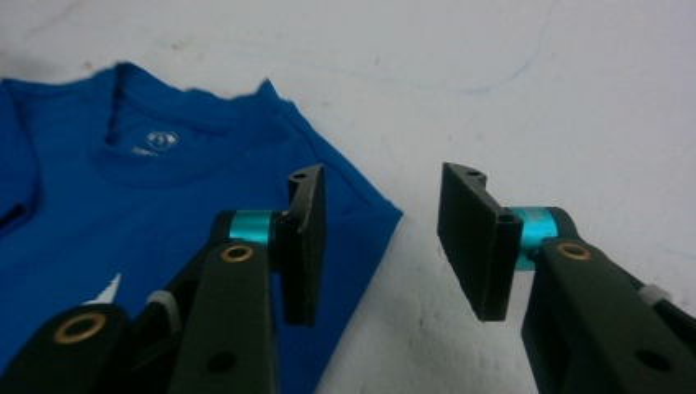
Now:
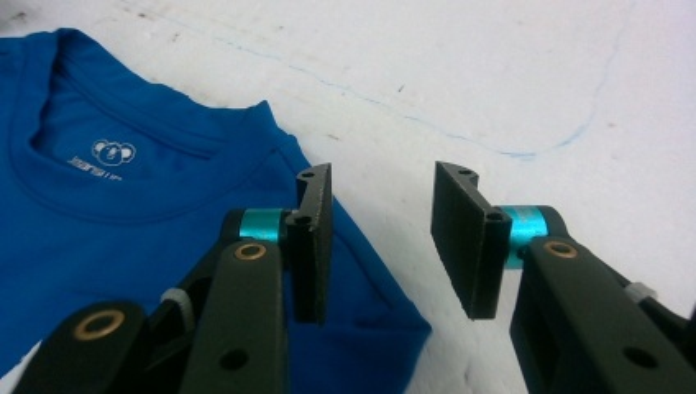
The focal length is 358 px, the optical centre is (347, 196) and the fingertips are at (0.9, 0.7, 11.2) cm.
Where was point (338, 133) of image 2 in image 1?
[330, 101]
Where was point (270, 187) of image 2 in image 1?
[277, 140]
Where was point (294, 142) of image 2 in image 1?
[293, 106]
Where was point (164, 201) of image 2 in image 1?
[201, 164]
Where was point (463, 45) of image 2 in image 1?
[426, 19]
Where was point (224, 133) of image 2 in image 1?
[241, 113]
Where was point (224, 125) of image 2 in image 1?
[240, 107]
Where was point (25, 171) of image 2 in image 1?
[100, 162]
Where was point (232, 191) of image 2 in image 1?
[249, 149]
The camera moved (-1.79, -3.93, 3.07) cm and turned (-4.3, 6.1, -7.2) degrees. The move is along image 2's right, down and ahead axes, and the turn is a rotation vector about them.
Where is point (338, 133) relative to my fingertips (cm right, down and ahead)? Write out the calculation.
In image 1: (330, 101)
Lens distortion: small
With the camera's turn undone = (330, 101) rotated by (4.3, -6.1, 7.2) degrees = (305, 67)
Shift in y = 67 - 133 = -66 px
Pixels from centre = 67 - 196 = -129 px
Depth = (focal length × move down - pixels from centre × move ahead) / shift = (358 × (-3.93) - (-129) × 3.07) / (-66) = (-1406.94 - (-396.03)) / (-66) = -1010.91 / (-66) = 15.3 cm
Right of the camera = (x - centre x) × depth / focal length = (338 - 347) × 15.3 / 358 = -0.4 cm
Down from the camera = (y - centre y) × depth / focal length = (133 - 196) × 15.3 / 358 = -2.7 cm
From the fingertips = (right, down, depth) - fingertips = (-0.4, -2.7, 15.3) - (0.9, 0.7, 11.2) = (-1.3, -3.4, 4.1) cm
Between the fingers? no
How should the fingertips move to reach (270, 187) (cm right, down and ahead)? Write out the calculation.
In image 1: (277, 140)
Lens distortion: small
With the camera's turn undone = (277, 140) rotated by (4.3, -6.1, 7.2) degrees = (245, 99)
Shift in y = 99 - 187 = -88 px
Pixels from centre = 99 - 196 = -97 px
Depth = (focal length × move down - pixels from centre × move ahead) / shift = (358 × (-3.93) - (-97) × 3.07) / (-88) = (-1406.94 - (-297.79)) / (-88) = -1109.15 / (-88) = 12.6 cm
Right of the camera = (x - centre x) × depth / focal length = (270 - 347) × 12.6 / 358 = -2.7 cm
Down from the camera = (y - centre y) × depth / focal length = (187 - 196) × 12.6 / 358 = -0.3 cm
From the fingertips = (right, down, depth) - fingertips = (-2.7, -0.3, 12.6) - (0.9, 0.7, 11.2) = (-3.6, -1.0, 1.4) cm
Between the fingers? no
